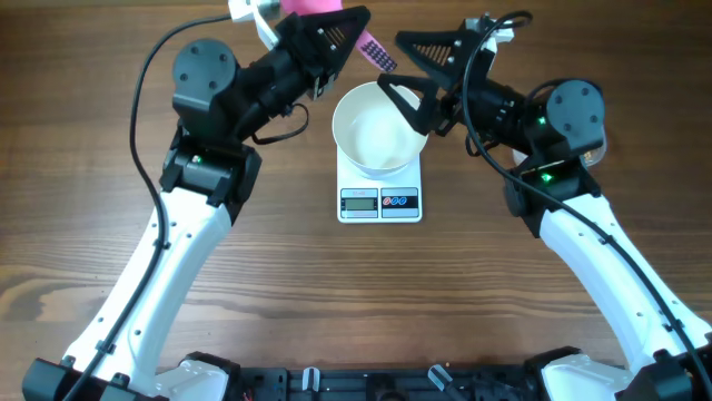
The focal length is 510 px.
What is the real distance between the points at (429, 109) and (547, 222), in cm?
18.9
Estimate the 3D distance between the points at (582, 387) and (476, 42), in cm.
40.0
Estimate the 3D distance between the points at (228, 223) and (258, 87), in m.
0.14
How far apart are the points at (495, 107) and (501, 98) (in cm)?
1.2
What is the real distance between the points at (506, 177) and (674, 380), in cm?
25.9
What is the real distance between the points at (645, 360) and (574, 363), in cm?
23.8
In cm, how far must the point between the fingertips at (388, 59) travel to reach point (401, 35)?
4.4
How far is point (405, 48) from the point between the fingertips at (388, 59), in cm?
4.8
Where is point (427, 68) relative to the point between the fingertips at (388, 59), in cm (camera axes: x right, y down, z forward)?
3.6, 2.4, -5.4
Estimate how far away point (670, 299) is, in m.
0.44
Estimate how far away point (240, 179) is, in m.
0.50
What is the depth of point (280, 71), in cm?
51.8
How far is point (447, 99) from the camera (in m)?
0.56
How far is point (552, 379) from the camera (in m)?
0.65
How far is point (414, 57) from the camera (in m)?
0.52
